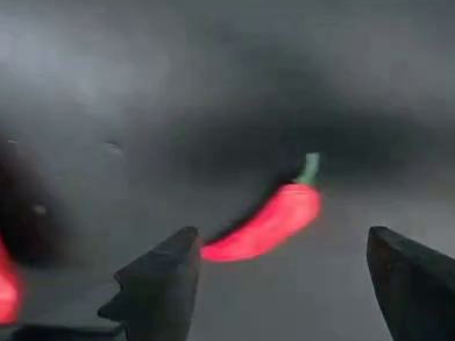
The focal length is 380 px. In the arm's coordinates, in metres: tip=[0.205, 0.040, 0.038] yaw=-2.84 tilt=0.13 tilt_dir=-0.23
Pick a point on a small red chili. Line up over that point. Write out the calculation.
Small red chili: pixel (265, 222)
Going straight down, the gripper lands at: (296, 206)
Gap right in the image ≈ -0.011 m
Gap up in the image ≈ -0.008 m
Image right, in the arm's axes = (cos(yaw), sin(yaw)) = (cos(-2.84), sin(-2.84)) = (-0.955, -0.297)
Image up, in the arm's axes = (-sin(yaw), cos(yaw)) = (0.297, -0.955)
Move = gap right × image right + gap up × image up = -0.011 × (-0.955, -0.297) + (-0.008) × (0.297, -0.955) = (0.008, 0.011) m
Target = tip + move = (0.205, 0.040) + (0.008, 0.011) = (0.213, 0.051) m
Distance to move = √(0.008² + 0.011²) = 0.014 m
Already lined up (within 0.02 m)? 0.014 < 0.02, so yes
